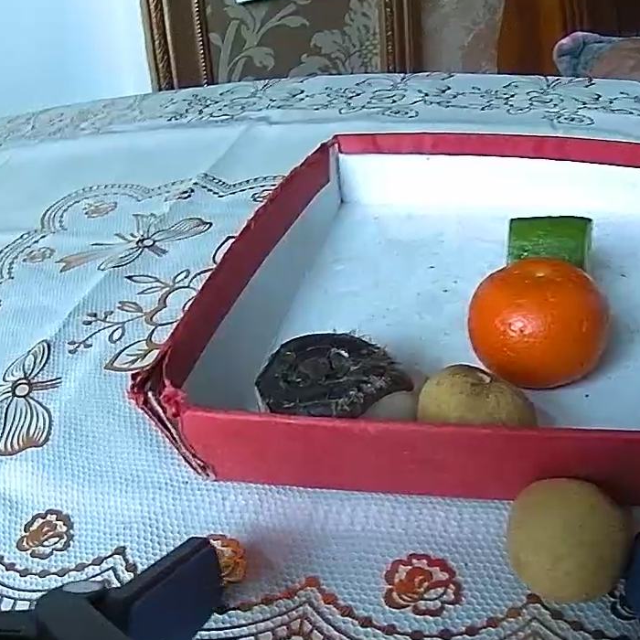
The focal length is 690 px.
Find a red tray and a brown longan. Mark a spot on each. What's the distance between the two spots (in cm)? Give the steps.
Red tray: at (613, 455), depth ≈ 15.6 cm
Brown longan: at (474, 400), depth ≈ 16.8 cm
Offset across the image ≈ 3.5 cm
Depth offset = 16.8 − 15.6 = 1.2 cm
Straight-line distance = √(offset across the image² + depth offset²) = √(3.5² + 1.2²) = 3.7 cm
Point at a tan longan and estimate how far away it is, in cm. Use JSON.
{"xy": [568, 538], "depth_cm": 14.2}
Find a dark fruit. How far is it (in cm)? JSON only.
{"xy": [330, 373], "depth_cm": 18.3}
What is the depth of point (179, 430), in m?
0.162
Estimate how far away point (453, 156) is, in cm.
30.6
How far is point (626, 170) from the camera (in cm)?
30.1
